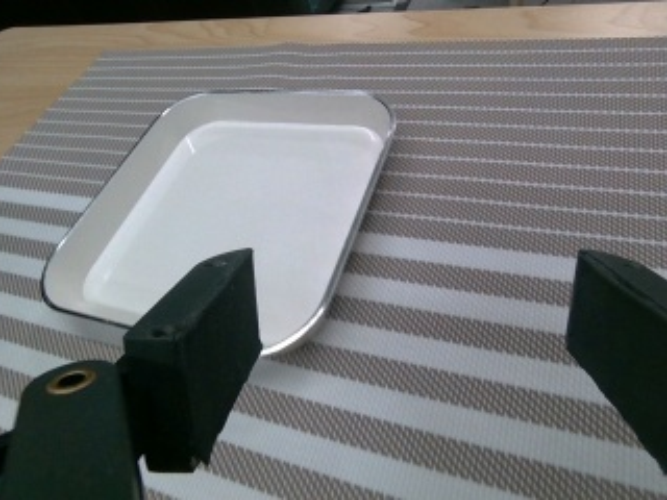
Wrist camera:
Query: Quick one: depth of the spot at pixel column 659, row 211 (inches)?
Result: 6.8 in
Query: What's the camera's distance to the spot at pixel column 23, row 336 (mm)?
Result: 238 mm
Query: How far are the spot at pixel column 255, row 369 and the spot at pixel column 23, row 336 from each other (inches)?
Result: 5.1 in
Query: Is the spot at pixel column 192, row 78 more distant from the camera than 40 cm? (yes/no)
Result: no
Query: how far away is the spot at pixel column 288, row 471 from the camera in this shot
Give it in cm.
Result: 16.2 cm
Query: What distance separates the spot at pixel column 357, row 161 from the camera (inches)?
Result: 9.4 in
